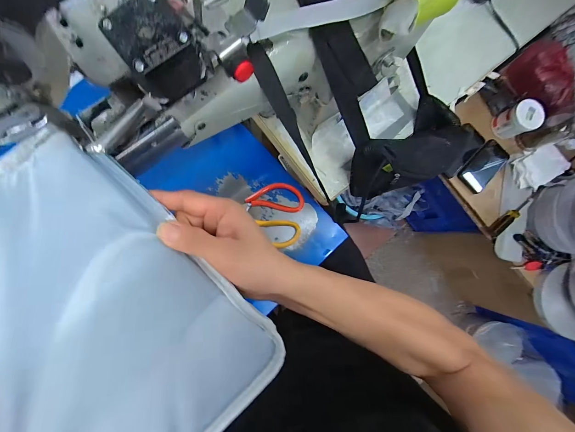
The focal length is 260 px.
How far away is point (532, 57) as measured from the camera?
2.164ft

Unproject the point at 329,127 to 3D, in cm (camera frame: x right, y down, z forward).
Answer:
(6.7, -13.8, 40.0)

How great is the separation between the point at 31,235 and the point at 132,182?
85 millimetres

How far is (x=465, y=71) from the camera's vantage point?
1.449ft

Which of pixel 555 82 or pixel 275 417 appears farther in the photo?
pixel 555 82

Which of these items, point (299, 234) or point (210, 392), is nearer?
point (210, 392)

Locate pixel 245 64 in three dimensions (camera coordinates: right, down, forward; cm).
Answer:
(-2.9, -10.5, 17.7)

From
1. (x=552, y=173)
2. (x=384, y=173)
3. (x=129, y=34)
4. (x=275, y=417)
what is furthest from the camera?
(x=552, y=173)

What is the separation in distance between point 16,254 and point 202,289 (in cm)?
14.4

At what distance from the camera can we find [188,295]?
0.219 meters

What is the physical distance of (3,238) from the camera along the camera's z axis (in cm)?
20.0

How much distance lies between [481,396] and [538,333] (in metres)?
0.935

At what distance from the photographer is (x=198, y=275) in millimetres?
222

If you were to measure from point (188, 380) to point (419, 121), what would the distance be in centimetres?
47.6

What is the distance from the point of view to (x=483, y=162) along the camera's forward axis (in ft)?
2.610

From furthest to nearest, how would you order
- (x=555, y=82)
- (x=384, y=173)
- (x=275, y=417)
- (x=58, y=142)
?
1. (x=555, y=82)
2. (x=384, y=173)
3. (x=275, y=417)
4. (x=58, y=142)

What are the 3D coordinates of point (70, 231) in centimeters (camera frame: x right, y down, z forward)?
(-17.9, 1.3, 21.0)

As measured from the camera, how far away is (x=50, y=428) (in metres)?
0.185

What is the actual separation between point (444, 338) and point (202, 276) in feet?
0.828

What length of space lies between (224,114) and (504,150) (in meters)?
0.812

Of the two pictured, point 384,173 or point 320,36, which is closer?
point 320,36

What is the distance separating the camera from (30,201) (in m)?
0.209

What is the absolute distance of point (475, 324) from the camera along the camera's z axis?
1.108 meters
